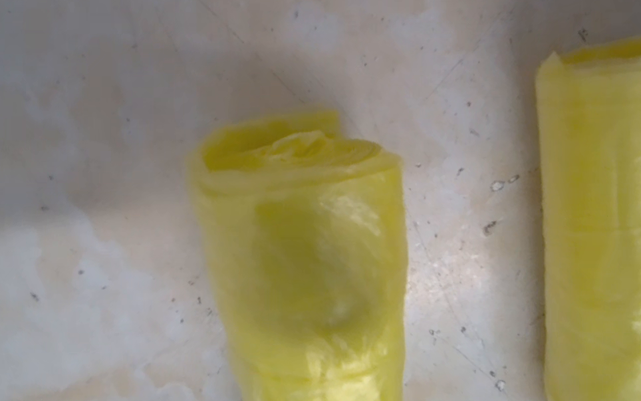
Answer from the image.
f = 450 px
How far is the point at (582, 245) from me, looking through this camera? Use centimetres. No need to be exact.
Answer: From the lens, the point at (582, 245) is about 13 centimetres away.
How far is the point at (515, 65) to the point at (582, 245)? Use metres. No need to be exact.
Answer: Straight-line distance, the point at (515, 65) to the point at (582, 245): 0.06 metres.
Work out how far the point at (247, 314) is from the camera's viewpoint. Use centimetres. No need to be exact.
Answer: The range from the camera to the point at (247, 314) is 11 centimetres.
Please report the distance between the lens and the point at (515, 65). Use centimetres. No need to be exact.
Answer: Relative to the camera, the point at (515, 65) sits at a depth of 15 centimetres.
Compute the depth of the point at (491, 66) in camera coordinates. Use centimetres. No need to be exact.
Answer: From where the picture was taken, the point at (491, 66) is about 15 centimetres away.
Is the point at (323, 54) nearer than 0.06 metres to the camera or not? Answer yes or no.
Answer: no
